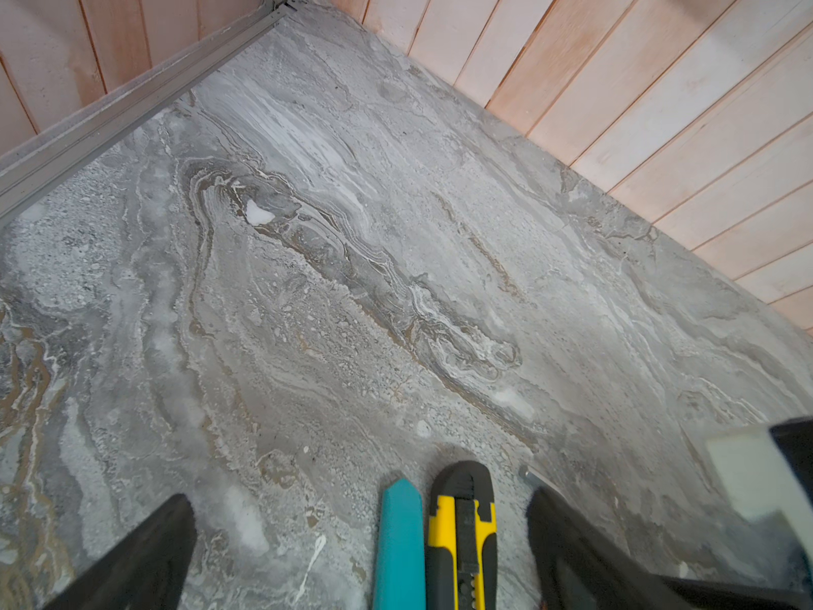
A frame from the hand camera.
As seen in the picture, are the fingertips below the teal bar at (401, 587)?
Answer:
No.
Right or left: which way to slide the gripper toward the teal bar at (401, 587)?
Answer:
To line up with the teal bar at (401, 587), the gripper must shift right.
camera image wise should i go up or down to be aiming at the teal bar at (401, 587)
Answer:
In the camera picture, the jaws need to travel toward the teal bar at (401, 587) by going down.
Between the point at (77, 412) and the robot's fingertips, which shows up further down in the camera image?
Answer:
In the camera image, the robot's fingertips appear further down.
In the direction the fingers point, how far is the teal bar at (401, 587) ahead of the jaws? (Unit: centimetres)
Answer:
The fingertips would come level with the teal bar at (401, 587) after a forward move of 4 cm.
